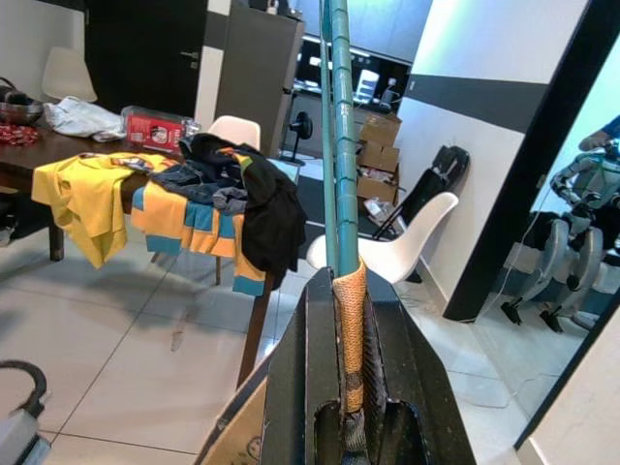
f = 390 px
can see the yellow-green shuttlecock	no
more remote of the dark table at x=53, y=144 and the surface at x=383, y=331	the dark table at x=53, y=144
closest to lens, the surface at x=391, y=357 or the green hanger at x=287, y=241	not visible
